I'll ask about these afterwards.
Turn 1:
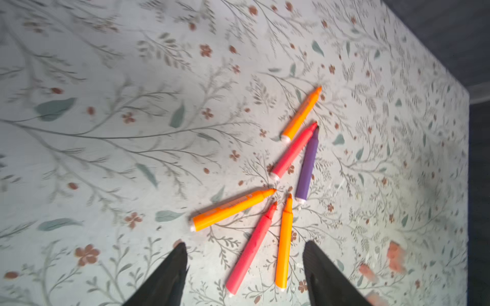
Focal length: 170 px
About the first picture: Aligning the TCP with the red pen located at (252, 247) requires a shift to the right.
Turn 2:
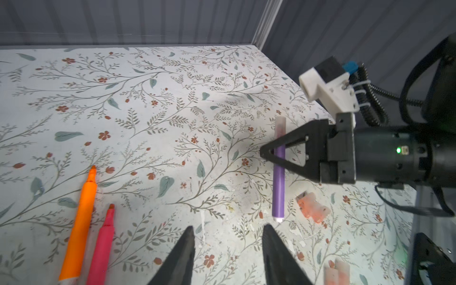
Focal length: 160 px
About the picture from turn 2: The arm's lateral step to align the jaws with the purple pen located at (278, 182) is 7 cm right.
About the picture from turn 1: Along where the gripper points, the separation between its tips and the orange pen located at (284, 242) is 10 cm.
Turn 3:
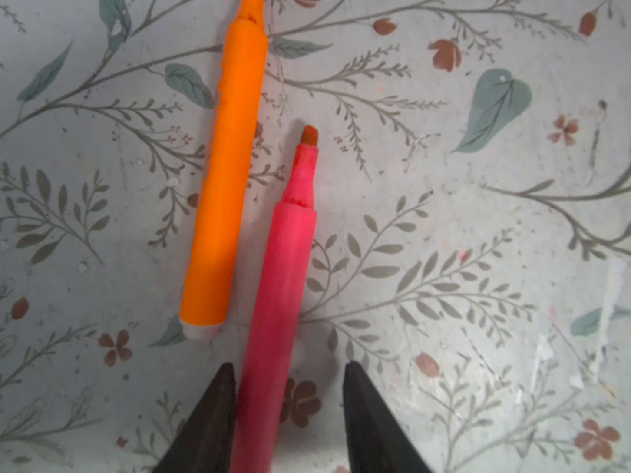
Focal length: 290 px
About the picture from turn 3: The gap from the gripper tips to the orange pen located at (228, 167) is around 7 cm.
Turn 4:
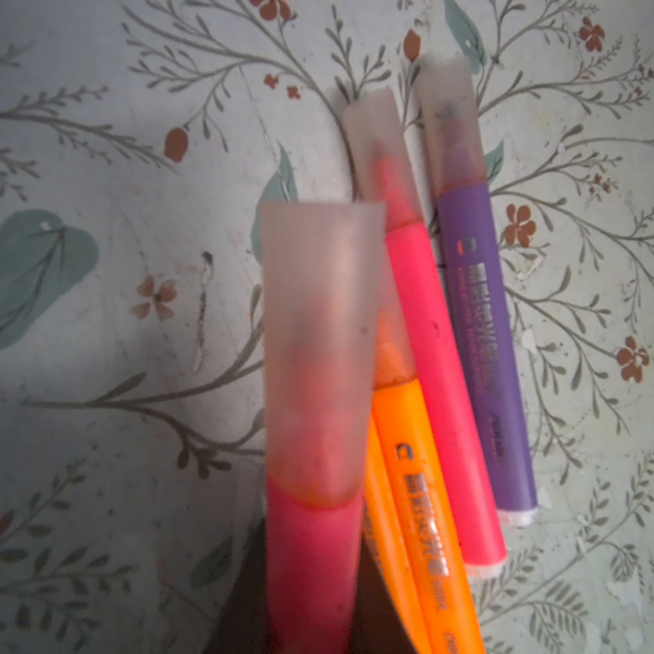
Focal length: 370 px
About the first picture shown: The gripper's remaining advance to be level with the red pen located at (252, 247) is 9 cm.
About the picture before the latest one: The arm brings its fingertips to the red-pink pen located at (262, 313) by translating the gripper 1 cm left, 2 cm up and 1 cm forward.
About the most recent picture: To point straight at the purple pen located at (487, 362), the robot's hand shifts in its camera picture up.
